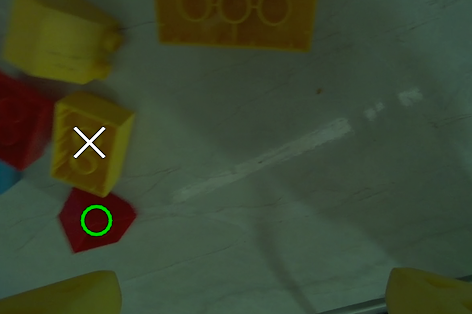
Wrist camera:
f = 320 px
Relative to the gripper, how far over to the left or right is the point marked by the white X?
83mm left
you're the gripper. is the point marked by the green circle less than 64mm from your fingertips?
no
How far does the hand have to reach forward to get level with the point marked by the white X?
83mm
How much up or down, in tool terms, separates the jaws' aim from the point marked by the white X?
11mm up
